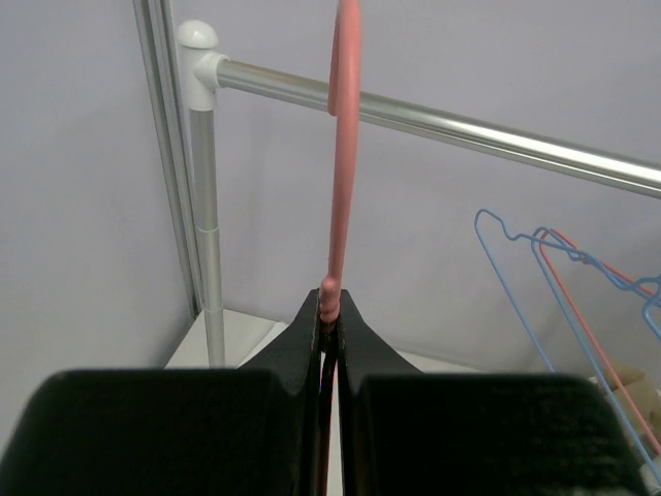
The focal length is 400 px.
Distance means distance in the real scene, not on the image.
Measure pixel [252, 181] to pixel [185, 251], straight line.
About 20.7 centimetres.
Point to a metal rail, then give the depth in cm.
[454, 124], 26.6 centimetres
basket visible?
No.
